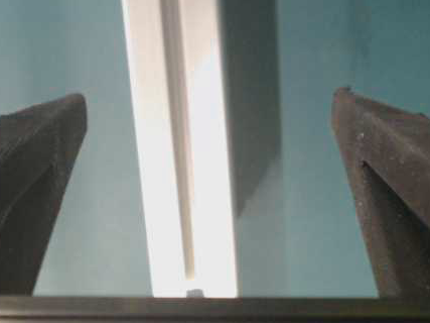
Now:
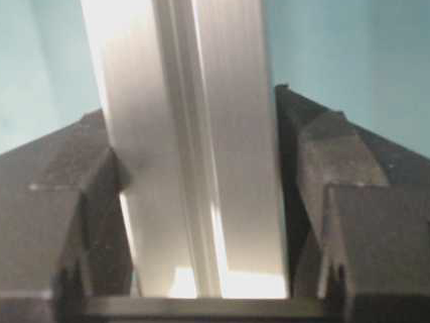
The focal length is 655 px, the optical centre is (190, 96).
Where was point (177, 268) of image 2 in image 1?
out of view
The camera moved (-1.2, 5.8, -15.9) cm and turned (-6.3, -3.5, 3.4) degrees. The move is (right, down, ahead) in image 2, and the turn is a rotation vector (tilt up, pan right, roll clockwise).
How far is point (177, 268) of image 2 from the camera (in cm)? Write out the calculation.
In image 1: out of view, so can't triangulate
Depth ≈ 12.3 cm
